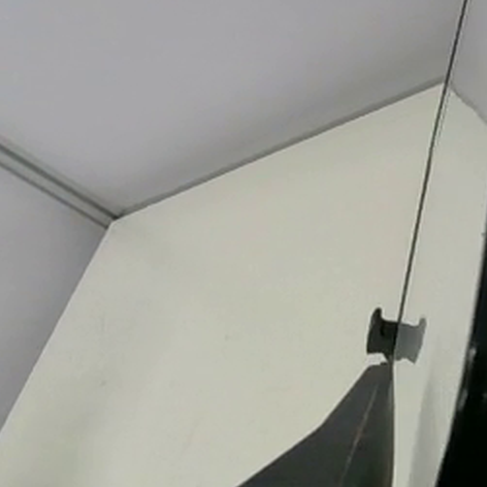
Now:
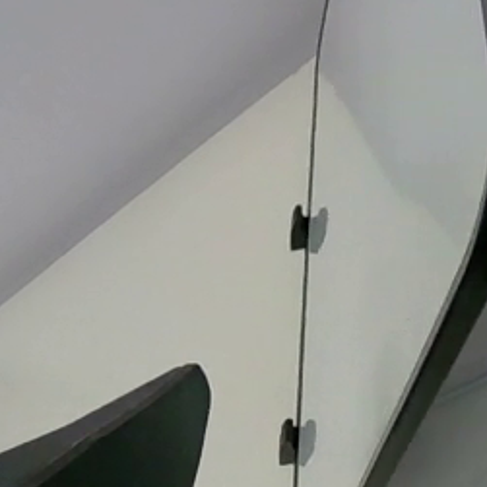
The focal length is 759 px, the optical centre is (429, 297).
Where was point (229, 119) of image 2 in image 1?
[406, 90]
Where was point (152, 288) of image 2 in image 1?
[288, 258]
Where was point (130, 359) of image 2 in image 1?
[251, 329]
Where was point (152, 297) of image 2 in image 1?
[285, 270]
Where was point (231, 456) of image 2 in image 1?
out of view
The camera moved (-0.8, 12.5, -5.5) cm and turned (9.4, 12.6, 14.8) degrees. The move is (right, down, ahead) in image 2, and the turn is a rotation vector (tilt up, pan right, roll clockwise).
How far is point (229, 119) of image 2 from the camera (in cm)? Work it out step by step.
Match in image 1: (406, 90)
Lens distortion: small
With the camera's turn undone = (406, 90) rotated by (-9.4, -12.6, -14.8) degrees = (202, 247)
Parallax in y = 247 - 119 = 128 px
Pixels from centre = 247 - 297 = -50 px
Depth = (focal length · move down - pixels from centre · move ahead) / parallax = (759 · 12.5 - (-50) · (-5.5)) / 128 = (9487.5 - 275) / 128 = 9212.5 / 128 = 72.0 cm
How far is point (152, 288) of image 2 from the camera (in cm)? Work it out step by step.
Match in image 1: (288, 258)
Lens distortion: small
With the camera's turn undone = (288, 258) rotated by (-9.4, -12.6, -14.8) degrees = (115, 447)
Parallax in y = 447 - 288 = 159 px
Pixels from centre = 447 - 297 = 150 px
Depth = (focal length · move down - pixels from centre · move ahead) / parallax = (759 · 12.5 - 150 · (-5.5)) / 159 = (9487.5 - (-825)) / 159 = 10312.5 / 159 = 64.9 cm
